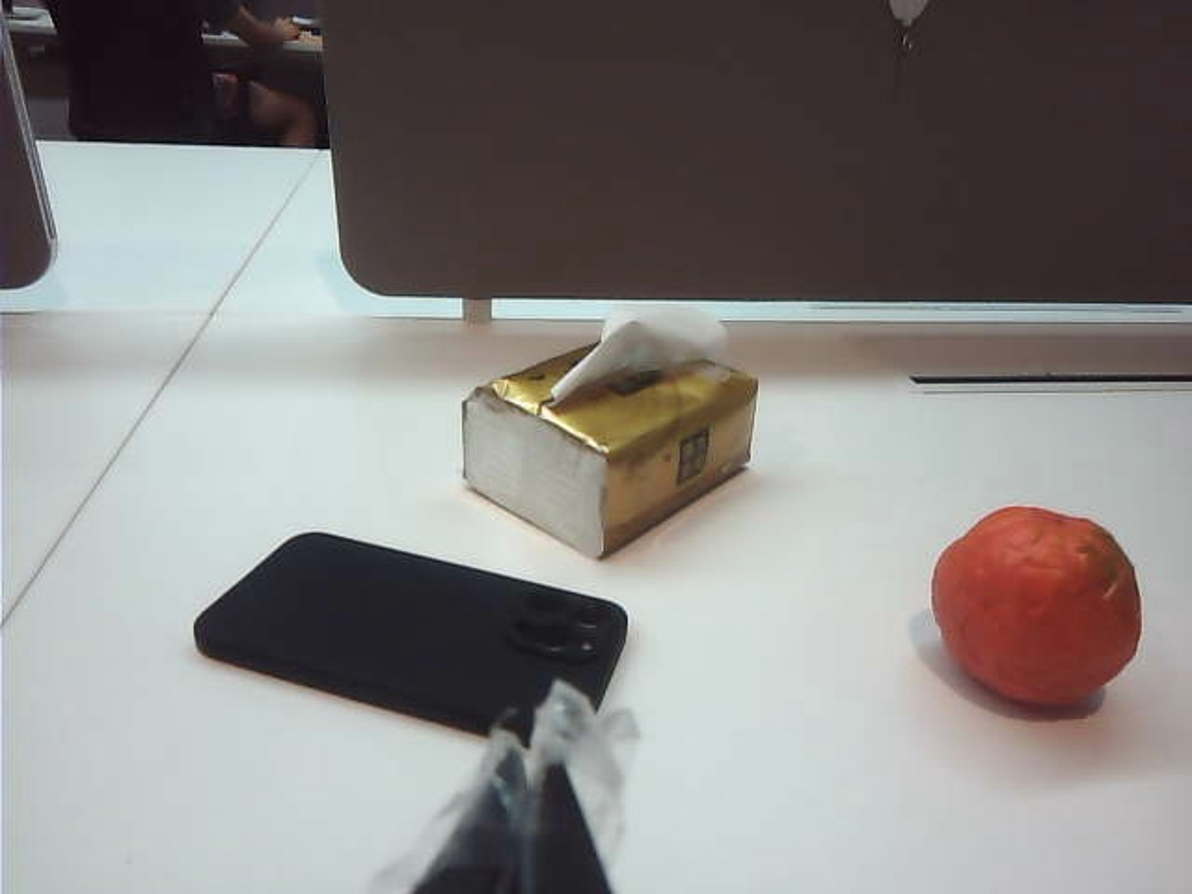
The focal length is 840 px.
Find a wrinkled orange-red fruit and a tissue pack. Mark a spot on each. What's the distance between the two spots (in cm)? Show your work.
Wrinkled orange-red fruit: at (1036, 606), depth ≈ 30.8 cm
Tissue pack: at (593, 464), depth ≈ 38.6 cm
Gap in the image plane ≈ 17.0 cm
Depth gap = 38.6 − 30.8 = 7.8 cm
Distance = √(gap in the image plane² + depth gap²) = √(17.0² + 7.8²) = 18.7 cm
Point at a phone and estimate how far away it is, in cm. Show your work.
Pixel: (436, 641)
Opposite edges: (227, 591), (607, 682)
Size in the image = √((607 − 227)² + (682 − 591)²) = 391 px
True size ≈ 16.4 cm
Depth = focal length × true size ÷ size in the image = 840 × 16.4 ÷ 391 = 35.2 cm
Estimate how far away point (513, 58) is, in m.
0.591
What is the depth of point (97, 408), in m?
0.510
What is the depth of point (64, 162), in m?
1.083
